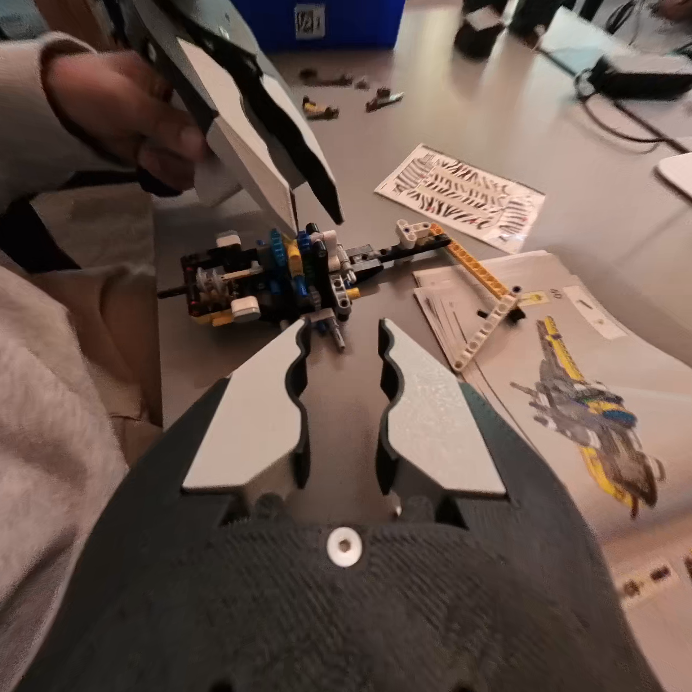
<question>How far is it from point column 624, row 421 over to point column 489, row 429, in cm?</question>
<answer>The distance is about 15.0 centimetres.</answer>
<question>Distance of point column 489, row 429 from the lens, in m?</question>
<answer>Close to 0.076 metres.</answer>
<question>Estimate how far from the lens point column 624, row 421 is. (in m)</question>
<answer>I'd estimate 0.164 metres.</answer>
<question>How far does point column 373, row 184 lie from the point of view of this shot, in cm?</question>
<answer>Somewhere near 29.0 centimetres.</answer>
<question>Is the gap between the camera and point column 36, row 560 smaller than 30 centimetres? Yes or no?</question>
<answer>Yes.</answer>
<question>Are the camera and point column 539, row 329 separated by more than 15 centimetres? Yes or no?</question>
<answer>Yes.</answer>
